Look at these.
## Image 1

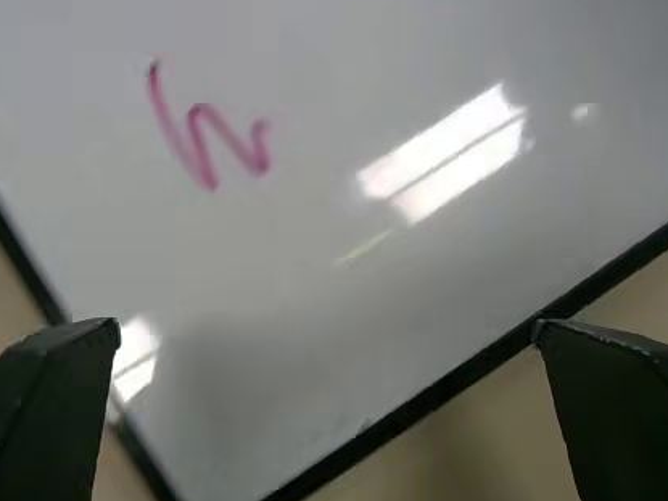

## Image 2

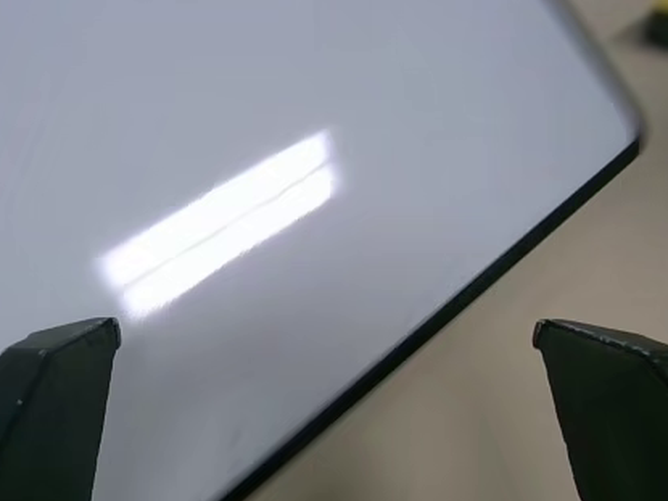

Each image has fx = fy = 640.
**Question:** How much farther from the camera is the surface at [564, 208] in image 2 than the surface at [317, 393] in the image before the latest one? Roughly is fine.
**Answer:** 7 cm

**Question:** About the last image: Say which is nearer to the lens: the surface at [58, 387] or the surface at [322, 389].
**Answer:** the surface at [58, 387]

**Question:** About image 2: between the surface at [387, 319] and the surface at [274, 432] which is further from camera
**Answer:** the surface at [387, 319]

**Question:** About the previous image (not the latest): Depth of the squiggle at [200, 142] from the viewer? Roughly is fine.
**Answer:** 13 cm

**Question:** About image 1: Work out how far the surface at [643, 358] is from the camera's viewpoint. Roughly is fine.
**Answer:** 8 cm

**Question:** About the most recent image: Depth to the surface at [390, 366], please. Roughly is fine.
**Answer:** 14 cm

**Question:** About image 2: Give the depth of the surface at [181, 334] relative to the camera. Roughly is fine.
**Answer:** 13 cm

